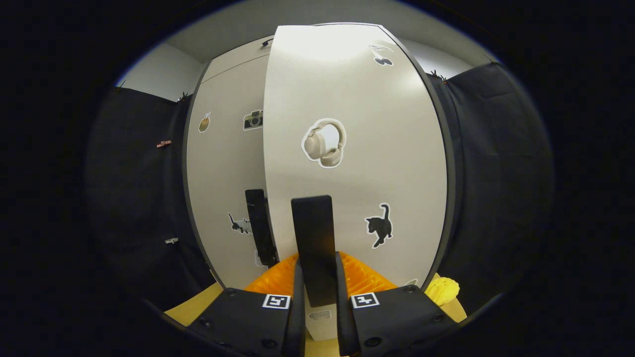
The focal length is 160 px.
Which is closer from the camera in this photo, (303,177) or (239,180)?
(303,177)

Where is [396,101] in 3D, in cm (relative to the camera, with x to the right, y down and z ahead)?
(7.8, -9.2, 12.8)

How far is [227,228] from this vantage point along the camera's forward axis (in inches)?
7.80

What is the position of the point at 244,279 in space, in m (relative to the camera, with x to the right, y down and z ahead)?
(-0.127, 0.189, 0.203)

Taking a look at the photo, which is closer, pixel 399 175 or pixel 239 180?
pixel 399 175

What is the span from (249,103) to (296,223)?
0.622 feet

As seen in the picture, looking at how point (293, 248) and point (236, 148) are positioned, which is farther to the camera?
point (236, 148)

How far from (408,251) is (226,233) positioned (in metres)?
0.244

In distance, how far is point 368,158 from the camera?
12.9 centimetres

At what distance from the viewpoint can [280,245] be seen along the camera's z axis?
0.120 meters

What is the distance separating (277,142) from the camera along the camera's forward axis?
11.8cm

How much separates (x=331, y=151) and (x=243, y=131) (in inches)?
5.21

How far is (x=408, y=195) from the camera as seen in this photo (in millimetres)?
137

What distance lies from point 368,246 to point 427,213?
0.250 ft

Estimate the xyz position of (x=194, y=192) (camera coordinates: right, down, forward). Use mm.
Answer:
(-196, 17, 198)

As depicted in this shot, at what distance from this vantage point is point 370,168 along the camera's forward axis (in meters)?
0.130

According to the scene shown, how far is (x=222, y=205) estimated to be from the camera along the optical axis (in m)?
0.195

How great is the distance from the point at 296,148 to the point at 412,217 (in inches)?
5.27

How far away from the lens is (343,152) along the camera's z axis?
12.6 cm

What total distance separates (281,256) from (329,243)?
0.047m

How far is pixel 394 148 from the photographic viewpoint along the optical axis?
0.430ft
